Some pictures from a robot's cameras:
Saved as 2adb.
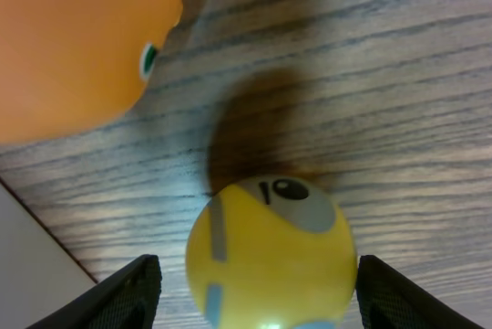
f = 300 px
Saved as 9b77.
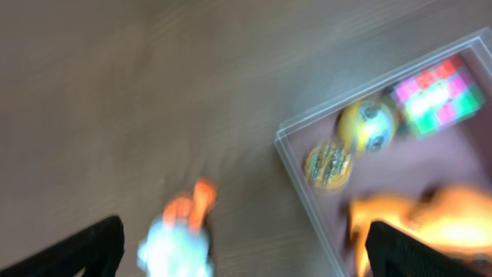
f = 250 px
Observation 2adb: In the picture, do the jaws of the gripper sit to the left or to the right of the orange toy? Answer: right
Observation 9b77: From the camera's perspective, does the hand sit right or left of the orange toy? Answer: left
